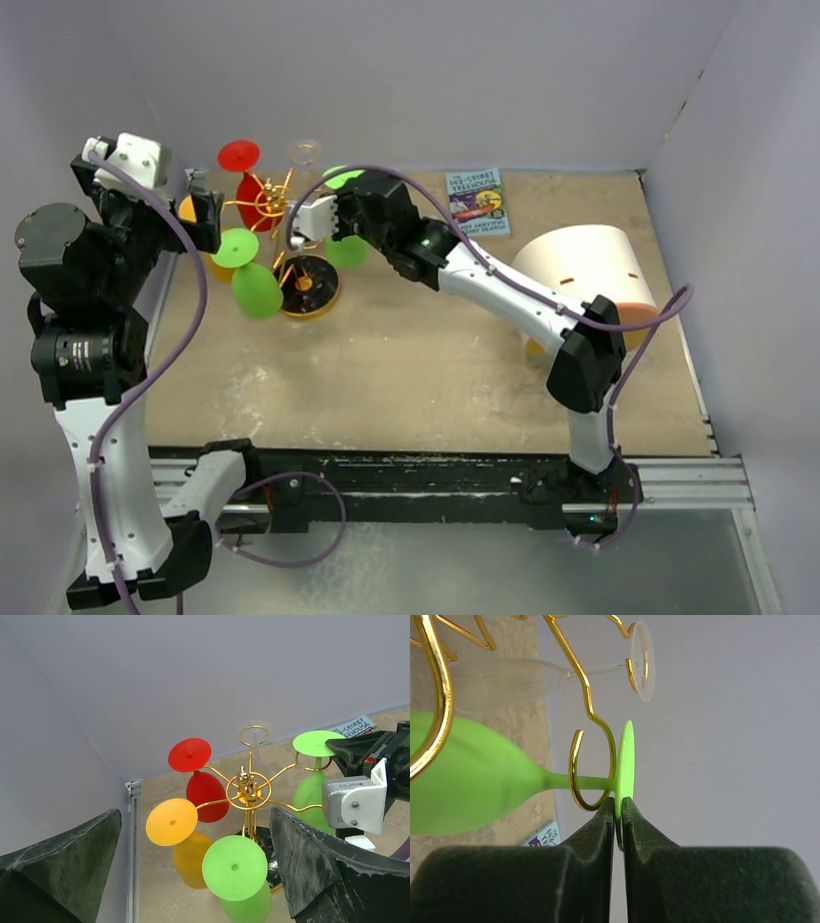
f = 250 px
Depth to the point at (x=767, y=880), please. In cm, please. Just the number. 3.1
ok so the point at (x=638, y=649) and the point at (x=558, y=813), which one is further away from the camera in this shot point at (x=558, y=813)
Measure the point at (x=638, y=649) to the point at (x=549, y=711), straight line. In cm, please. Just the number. 41.3
